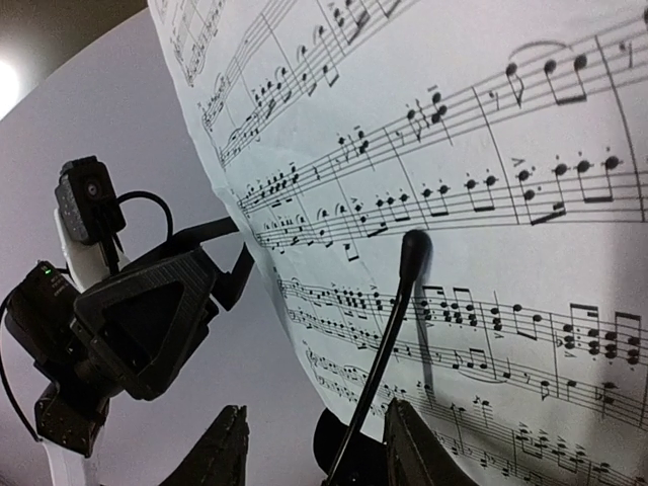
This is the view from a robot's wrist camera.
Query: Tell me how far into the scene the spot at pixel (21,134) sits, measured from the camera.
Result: 16.0 in.
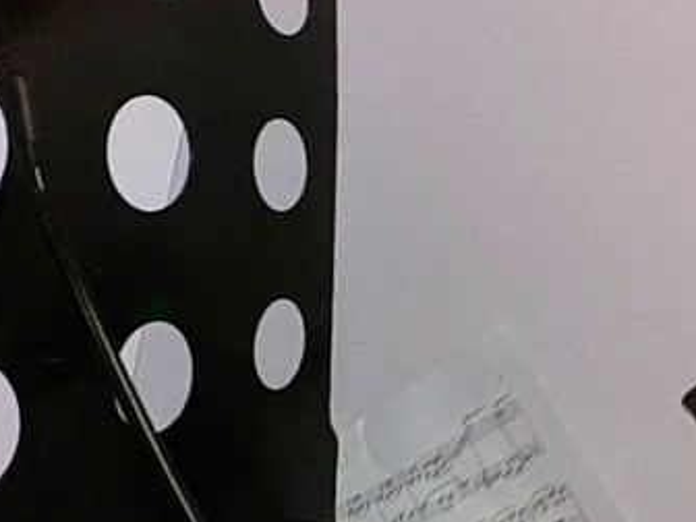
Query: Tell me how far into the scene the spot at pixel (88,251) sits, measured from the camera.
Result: 4.6 in.
